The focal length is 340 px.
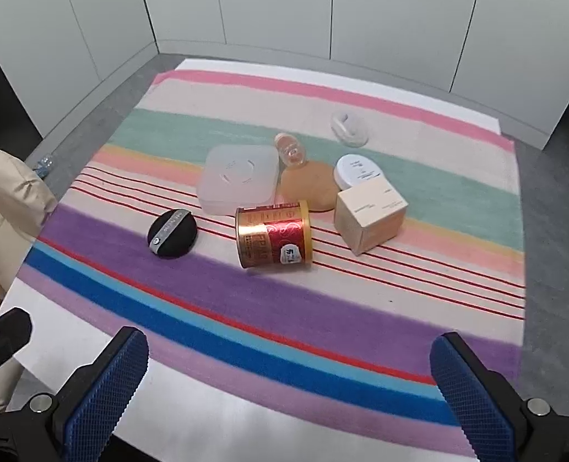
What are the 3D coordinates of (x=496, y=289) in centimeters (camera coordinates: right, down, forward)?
(21.6, 6.0, 29.4)

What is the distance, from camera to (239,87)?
0.48 meters

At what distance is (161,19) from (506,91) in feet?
4.94

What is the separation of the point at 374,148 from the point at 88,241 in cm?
36.0

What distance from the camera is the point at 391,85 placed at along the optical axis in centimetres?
117.0

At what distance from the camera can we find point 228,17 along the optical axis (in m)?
1.20

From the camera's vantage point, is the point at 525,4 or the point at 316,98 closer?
the point at 316,98

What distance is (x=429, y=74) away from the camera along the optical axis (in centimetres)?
105.6

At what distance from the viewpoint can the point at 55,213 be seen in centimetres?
37.0

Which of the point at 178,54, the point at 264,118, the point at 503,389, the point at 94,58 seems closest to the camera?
the point at 503,389

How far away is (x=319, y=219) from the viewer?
34.9 cm

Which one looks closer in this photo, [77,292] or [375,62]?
[77,292]

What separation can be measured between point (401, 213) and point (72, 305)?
346mm

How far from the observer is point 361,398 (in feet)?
0.83

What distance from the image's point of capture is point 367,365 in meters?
0.27

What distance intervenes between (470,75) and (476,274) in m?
1.00

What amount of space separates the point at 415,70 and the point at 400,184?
94.1 centimetres

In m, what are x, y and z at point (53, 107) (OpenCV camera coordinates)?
(-0.925, -0.499, 1.065)

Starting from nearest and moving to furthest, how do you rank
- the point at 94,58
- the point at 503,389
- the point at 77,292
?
the point at 503,389 → the point at 77,292 → the point at 94,58

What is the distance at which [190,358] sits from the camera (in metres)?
0.28

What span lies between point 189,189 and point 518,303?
0.38 m

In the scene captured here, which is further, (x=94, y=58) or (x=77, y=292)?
(x=94, y=58)

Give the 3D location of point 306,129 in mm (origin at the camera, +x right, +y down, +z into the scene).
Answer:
(28, -130, 424)
